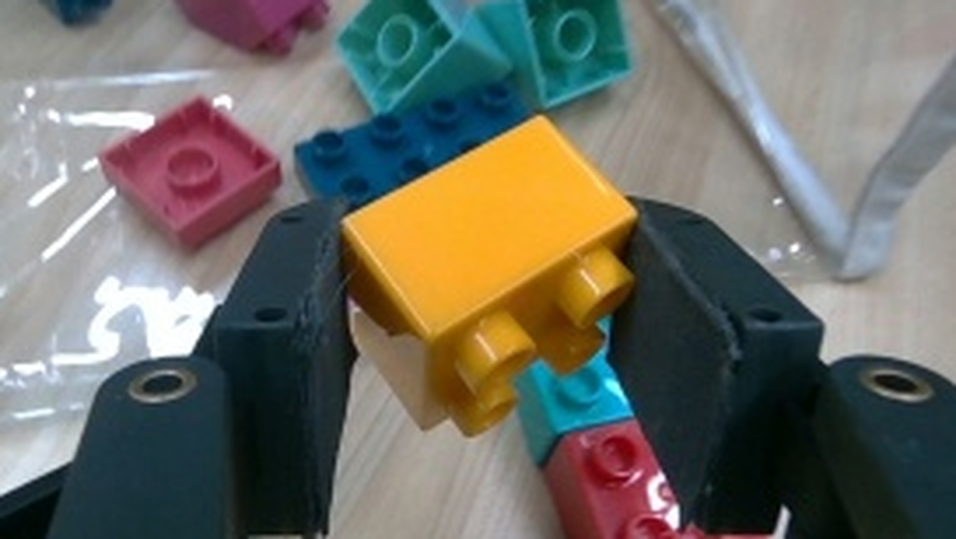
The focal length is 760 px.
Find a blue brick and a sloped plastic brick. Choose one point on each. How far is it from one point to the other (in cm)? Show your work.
Blue brick: at (362, 159), depth ≈ 19.6 cm
Sloped plastic brick: at (555, 19), depth ≈ 21.0 cm
Gap in the image plane ≈ 6.6 cm
Depth gap = 21.0 - 19.6 = 1.4 cm
Distance = √(gap in the image plane² + depth gap²) = √(6.6² + 1.4²) = 6.7 cm
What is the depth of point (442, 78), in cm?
20.4
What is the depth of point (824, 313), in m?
0.193
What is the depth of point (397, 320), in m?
0.101
